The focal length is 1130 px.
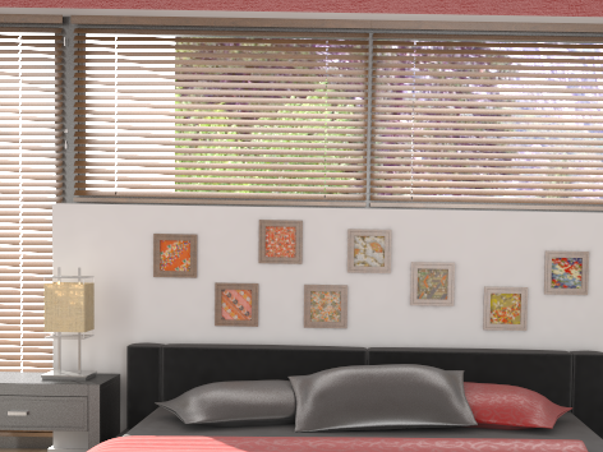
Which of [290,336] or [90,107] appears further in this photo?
[90,107]

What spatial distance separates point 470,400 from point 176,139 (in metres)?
2.02

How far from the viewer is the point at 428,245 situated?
519 centimetres

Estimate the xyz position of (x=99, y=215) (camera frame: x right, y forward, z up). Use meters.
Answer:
(-0.93, 5.29, 0.05)

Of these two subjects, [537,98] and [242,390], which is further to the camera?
[537,98]

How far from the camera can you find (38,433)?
18.2 feet

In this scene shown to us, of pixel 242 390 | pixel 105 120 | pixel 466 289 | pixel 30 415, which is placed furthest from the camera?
pixel 105 120

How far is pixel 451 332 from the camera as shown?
518 cm

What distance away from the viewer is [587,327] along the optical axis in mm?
5146

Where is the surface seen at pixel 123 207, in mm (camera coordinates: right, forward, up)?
(-815, 5281, 81)

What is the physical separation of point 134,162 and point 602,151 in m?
2.25

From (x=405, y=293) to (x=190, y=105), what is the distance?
1.39 m

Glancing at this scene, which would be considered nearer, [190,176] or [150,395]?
[150,395]

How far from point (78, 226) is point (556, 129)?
2.30 m

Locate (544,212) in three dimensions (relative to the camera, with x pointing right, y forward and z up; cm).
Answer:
(112, 517, 6)

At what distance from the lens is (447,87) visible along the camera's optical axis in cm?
549

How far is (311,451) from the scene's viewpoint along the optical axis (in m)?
3.80

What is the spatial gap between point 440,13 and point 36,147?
79.9 inches

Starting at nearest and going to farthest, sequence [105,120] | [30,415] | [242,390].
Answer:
[242,390] → [30,415] → [105,120]

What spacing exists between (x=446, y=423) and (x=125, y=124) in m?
2.28

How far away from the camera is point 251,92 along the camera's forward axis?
18.2ft

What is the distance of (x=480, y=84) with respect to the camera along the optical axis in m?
5.53

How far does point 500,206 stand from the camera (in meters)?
5.44
